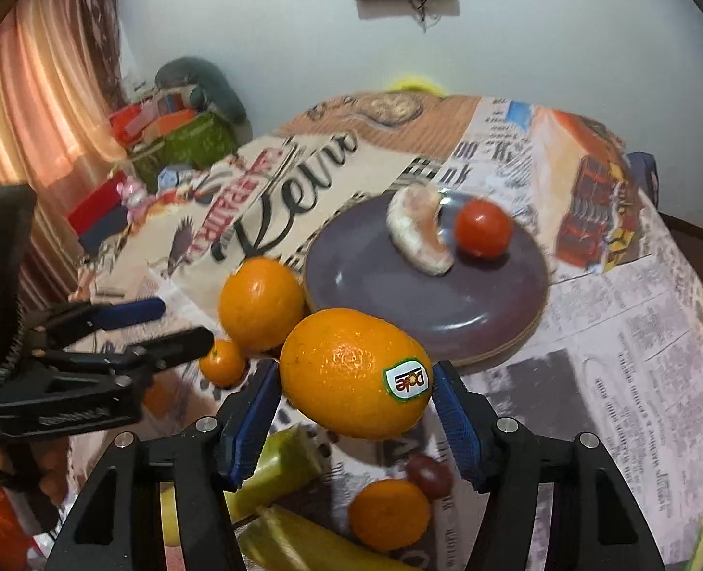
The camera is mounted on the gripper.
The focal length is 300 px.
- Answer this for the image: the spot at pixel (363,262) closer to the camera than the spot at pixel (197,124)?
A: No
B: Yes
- B
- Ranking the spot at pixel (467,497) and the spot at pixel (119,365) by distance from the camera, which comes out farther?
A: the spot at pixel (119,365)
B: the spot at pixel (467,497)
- B
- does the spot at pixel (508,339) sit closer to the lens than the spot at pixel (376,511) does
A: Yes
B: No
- B
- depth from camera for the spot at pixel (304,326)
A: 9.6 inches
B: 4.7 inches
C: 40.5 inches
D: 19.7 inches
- B
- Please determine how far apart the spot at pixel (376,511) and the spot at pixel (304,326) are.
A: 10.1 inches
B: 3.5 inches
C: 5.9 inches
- B
